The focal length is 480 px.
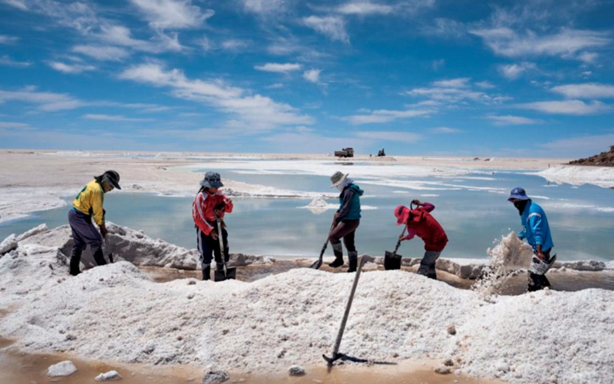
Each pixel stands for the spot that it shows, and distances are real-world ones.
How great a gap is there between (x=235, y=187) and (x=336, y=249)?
1135cm

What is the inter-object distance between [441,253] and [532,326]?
3.95 meters

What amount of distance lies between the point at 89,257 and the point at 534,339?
5.51 m

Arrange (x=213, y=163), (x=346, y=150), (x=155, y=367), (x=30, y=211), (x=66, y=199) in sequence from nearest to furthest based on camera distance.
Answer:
(x=155, y=367), (x=30, y=211), (x=66, y=199), (x=213, y=163), (x=346, y=150)

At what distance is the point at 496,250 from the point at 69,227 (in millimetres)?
6099

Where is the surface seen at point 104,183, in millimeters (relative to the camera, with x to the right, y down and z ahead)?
(-2390, -99, 5688)

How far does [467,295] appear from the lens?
4270mm

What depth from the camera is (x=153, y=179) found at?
68.3 ft

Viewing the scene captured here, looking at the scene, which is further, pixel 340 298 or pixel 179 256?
pixel 179 256

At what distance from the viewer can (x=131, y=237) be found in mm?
7012

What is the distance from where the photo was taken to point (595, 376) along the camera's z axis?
10.4 ft

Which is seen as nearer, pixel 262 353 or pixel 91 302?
pixel 262 353

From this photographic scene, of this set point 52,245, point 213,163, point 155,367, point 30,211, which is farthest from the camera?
point 213,163

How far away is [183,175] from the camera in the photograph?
23.3 meters

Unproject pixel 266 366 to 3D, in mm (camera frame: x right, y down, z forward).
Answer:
(-285, 1236, 3414)

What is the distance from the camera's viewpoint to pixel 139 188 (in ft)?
56.1

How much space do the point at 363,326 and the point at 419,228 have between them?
1630mm

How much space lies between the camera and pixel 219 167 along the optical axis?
3594cm

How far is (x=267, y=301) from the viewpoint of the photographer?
13.5 ft

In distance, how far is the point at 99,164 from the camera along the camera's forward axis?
35094mm

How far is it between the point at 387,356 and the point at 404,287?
796mm

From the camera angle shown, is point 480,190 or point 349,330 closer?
point 349,330

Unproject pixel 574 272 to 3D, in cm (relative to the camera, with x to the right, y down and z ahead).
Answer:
(365, 110, 657)
